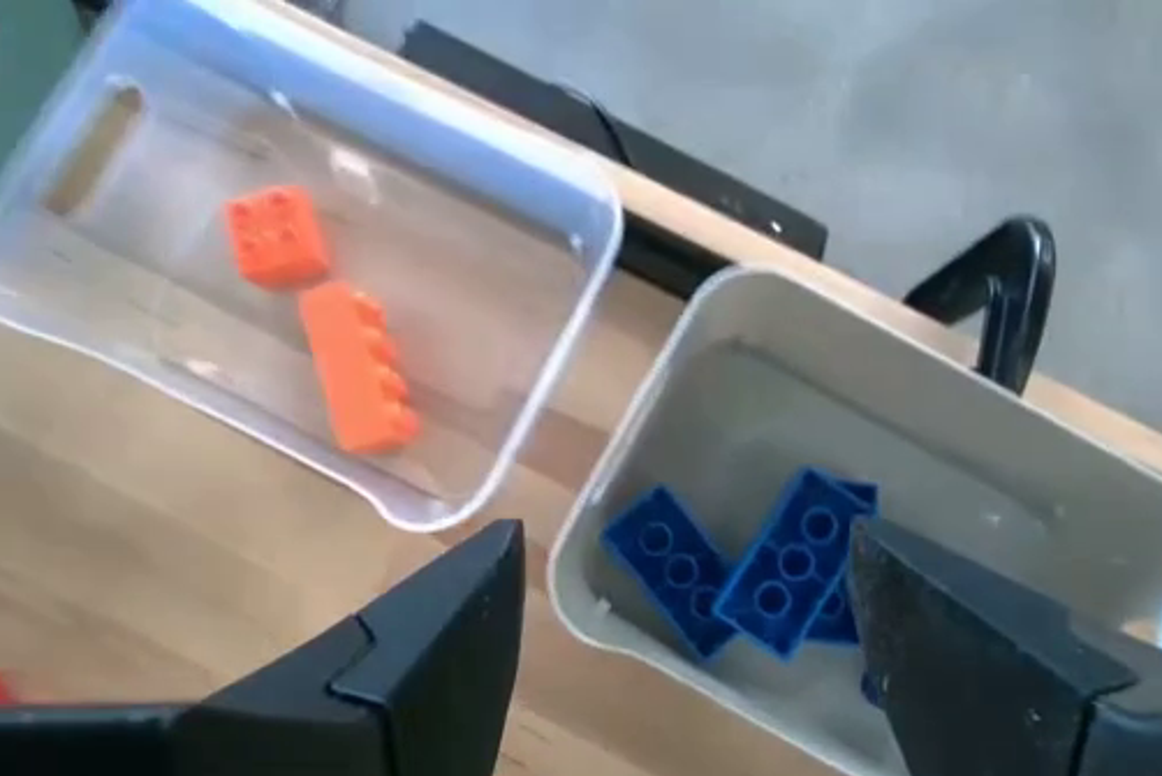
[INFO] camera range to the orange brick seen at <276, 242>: 31 centimeters
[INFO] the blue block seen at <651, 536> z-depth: 30 centimeters
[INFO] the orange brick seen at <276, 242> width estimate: 4 centimeters
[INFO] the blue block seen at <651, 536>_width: 3 centimeters
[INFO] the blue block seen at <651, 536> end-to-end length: 6 centimeters
